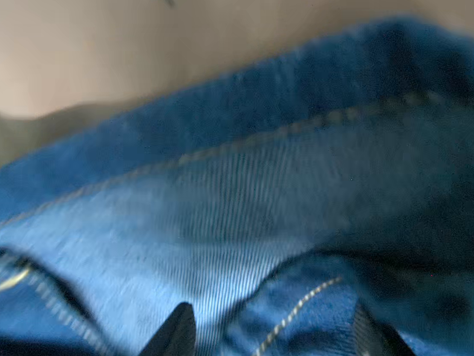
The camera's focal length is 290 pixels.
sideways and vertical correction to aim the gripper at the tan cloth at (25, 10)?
0.089 metres to the left; 0.085 metres up

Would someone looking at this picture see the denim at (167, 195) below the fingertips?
no

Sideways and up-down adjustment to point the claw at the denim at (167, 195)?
0.037 metres to the left; 0.026 metres up

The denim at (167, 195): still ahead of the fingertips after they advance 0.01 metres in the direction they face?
yes

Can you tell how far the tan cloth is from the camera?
0.107 metres

